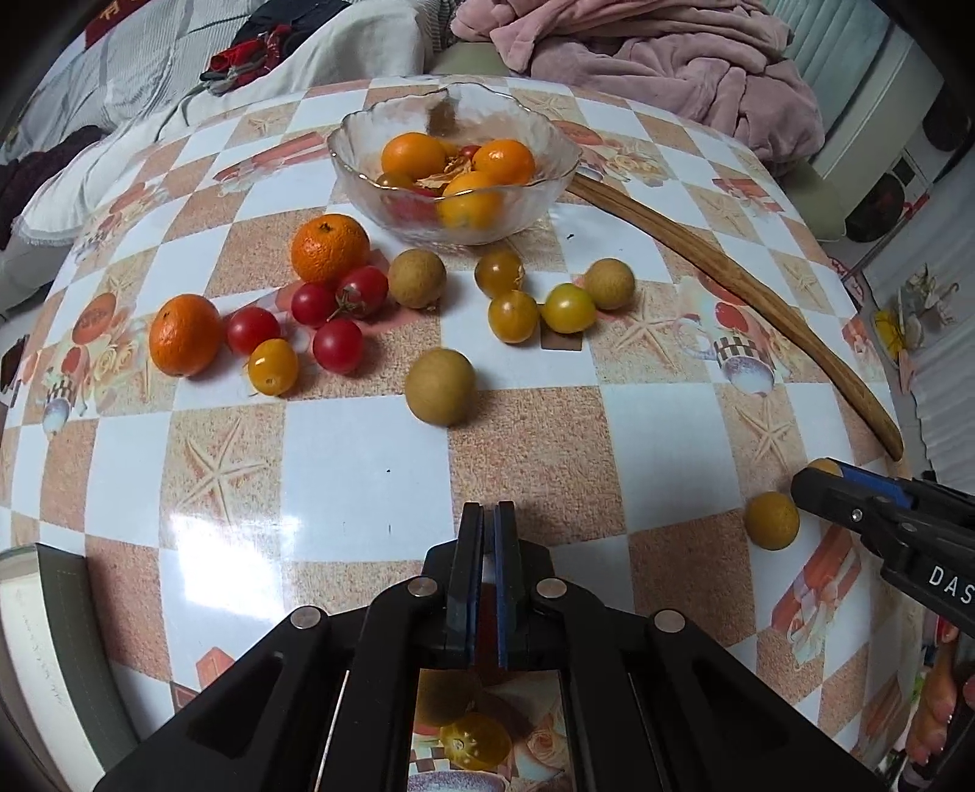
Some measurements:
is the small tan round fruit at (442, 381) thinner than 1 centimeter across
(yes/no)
no
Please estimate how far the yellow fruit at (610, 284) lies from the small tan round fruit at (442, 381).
9 centimeters
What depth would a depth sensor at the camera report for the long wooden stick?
19 centimeters
